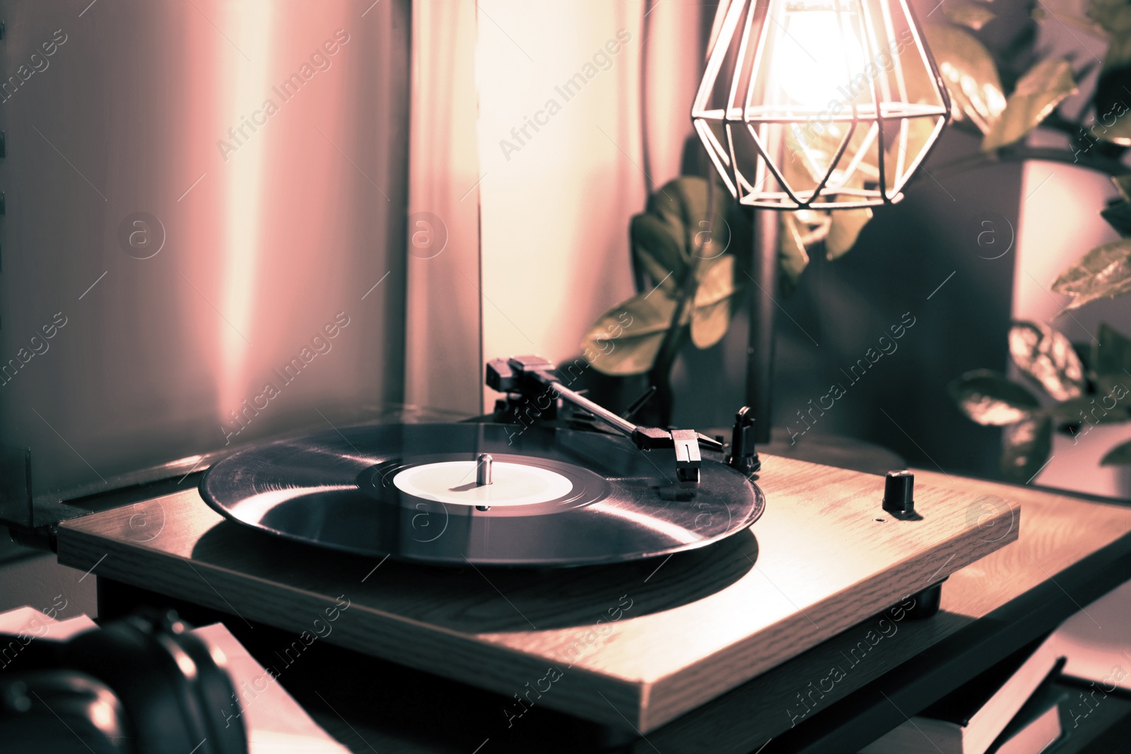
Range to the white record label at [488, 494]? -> 855 mm
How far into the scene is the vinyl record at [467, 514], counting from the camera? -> 805 mm
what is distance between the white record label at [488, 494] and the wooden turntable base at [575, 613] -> 139 mm
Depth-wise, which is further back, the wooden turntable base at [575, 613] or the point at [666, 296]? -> The point at [666, 296]
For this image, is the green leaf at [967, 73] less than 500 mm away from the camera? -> Nope
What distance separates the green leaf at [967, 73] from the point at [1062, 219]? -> 156 mm
